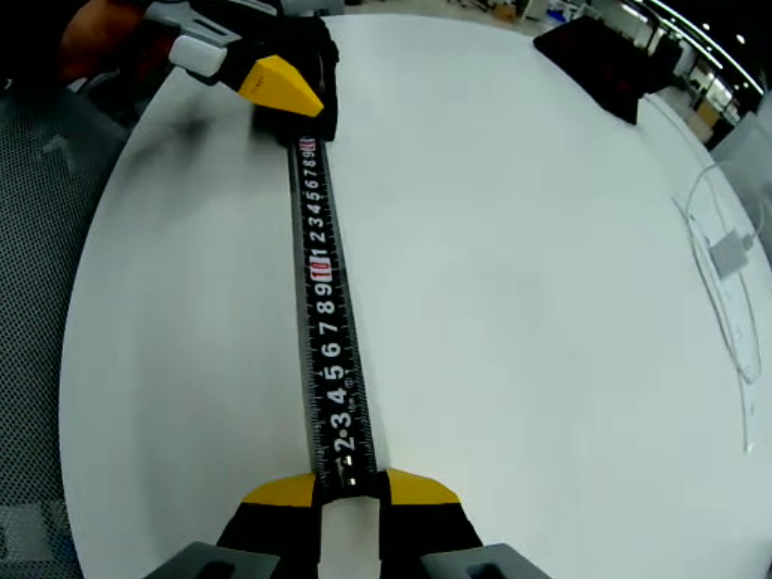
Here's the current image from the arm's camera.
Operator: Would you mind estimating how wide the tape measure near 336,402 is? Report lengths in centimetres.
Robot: Around 2.2 centimeters across.
